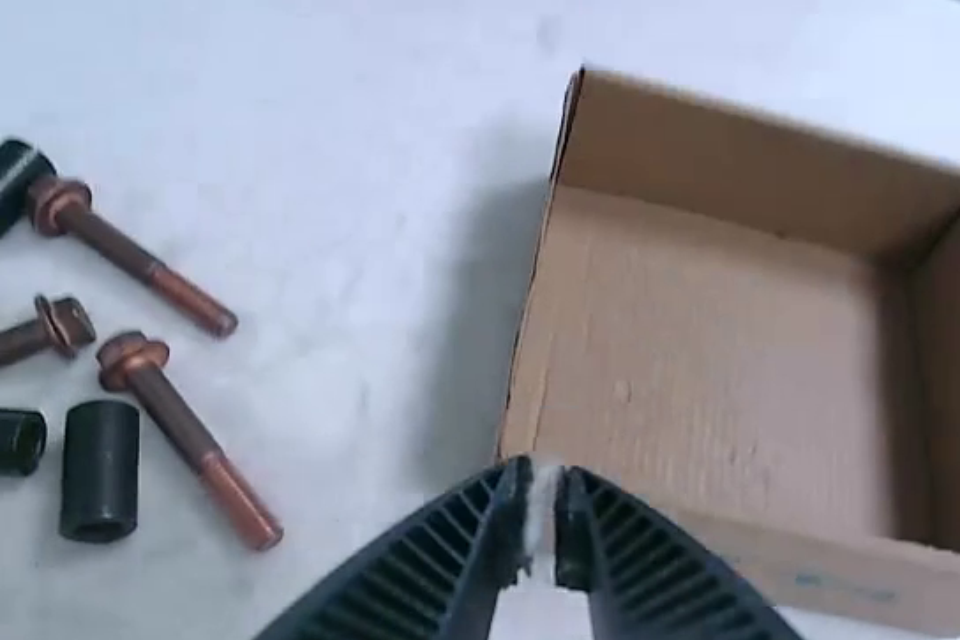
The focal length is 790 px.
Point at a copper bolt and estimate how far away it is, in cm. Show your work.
Location: (131, 360)
Edge pixels: (109, 338), (281, 528)
Span in pixels = √((281 - 109)² + (528 - 338)²) = 256 px
True span ≈ 7.3 cm
Depth = focal length × true span / span in pixels = 790 × 7.3 / 256 = 22.5 cm
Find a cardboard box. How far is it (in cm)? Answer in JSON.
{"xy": [770, 335], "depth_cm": 29.8}
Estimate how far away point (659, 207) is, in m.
0.32
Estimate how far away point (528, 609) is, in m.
0.22
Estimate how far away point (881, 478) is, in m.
0.28
